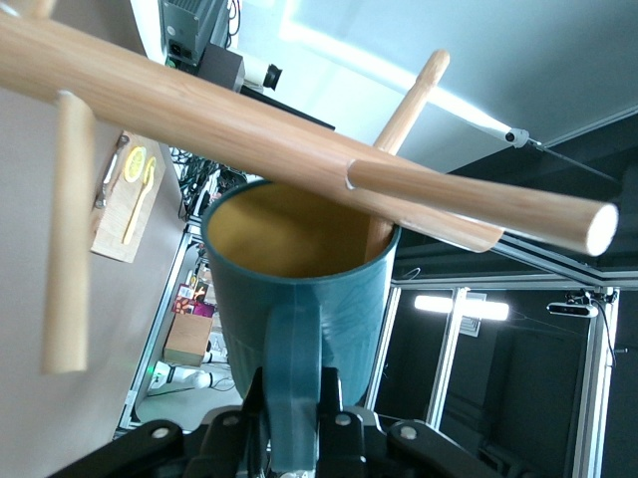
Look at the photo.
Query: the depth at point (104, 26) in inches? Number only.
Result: 16.7
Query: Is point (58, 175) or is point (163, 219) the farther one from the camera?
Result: point (163, 219)
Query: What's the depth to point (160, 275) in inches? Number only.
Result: 60.8
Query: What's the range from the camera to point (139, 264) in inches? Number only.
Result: 41.2
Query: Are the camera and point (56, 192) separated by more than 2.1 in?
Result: Yep
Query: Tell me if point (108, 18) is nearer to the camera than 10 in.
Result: Nope
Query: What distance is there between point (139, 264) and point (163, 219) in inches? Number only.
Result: 8.4
